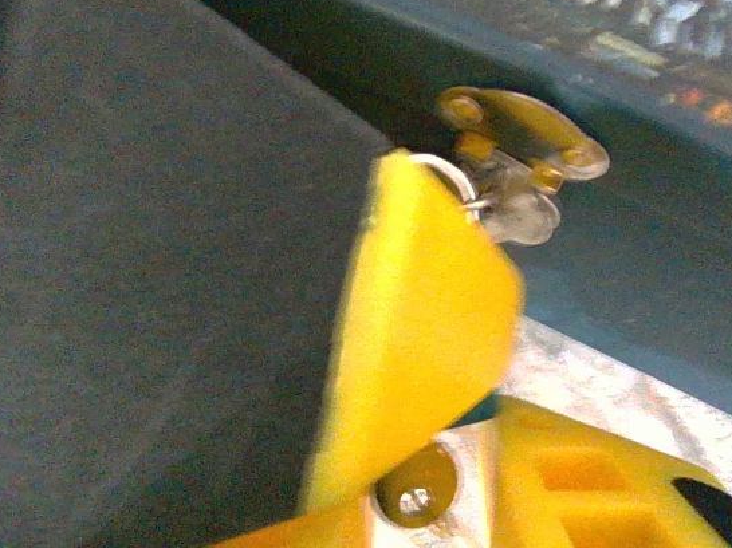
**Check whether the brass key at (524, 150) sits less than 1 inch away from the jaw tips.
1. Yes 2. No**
2

